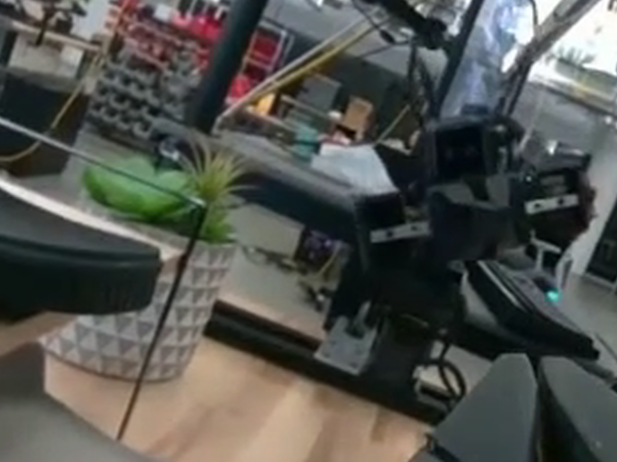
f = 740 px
Q: camera to pixel (606, 28) distance pls
Roughly is fine.
A: 415 centimeters
Q: How far off is pixel (280, 157) from whoever took this picture? Roughly is fine.
A: 119 centimeters
Q: How far does the camera sit from pixel (441, 352)? Roughly is fine.
A: 75 centimeters
Q: Give me the range from the camera to pixel (491, 374). Roughly is fine.
A: 9 centimeters
